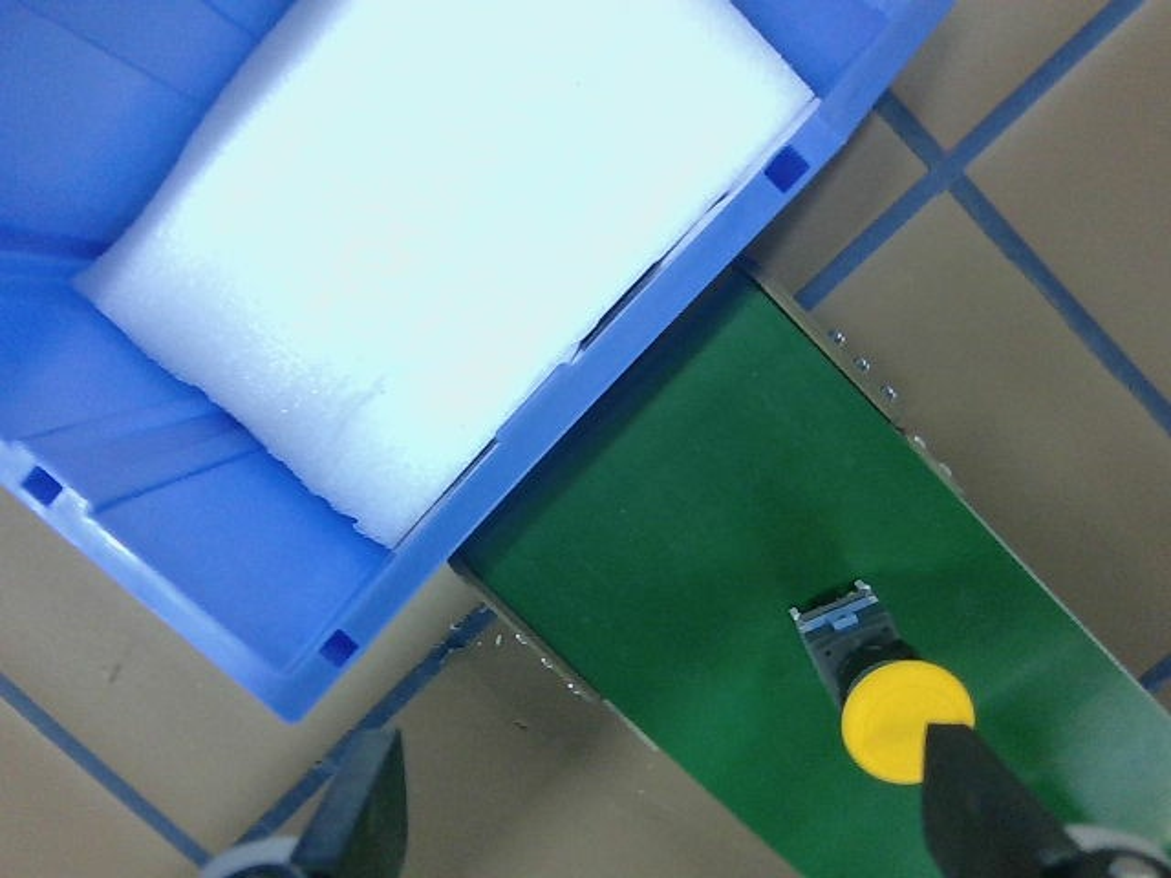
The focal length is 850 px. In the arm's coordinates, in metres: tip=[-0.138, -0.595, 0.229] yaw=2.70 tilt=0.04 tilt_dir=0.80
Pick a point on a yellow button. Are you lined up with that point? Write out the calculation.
Yellow button: pixel (904, 695)
Spot straight below the gripper: (630, 542)
Error right in the image ≈ 0.072 m
Error up in the image ≈ -0.024 m
Image right, in the arm's axes = (cos(yaw), sin(yaw)) = (cos(2.70), sin(2.70)) = (-0.904, 0.427)
Image up, in the arm's axes = (-sin(yaw), cos(yaw)) = (-0.427, -0.904)
Move = error right · image right + error up · image up = 0.072 · (-0.904, 0.427) + (-0.024) · (-0.427, -0.904) = (-0.055, 0.052) m
New position = tip + move = (-0.138, -0.595) + (-0.055, 0.052) = (-0.193, -0.543) m
Distance to move = √((-0.055)² + 0.052²) = 0.076 m
Lined up (within 0.02 m)? 0.076 ≥ 0.02, so no
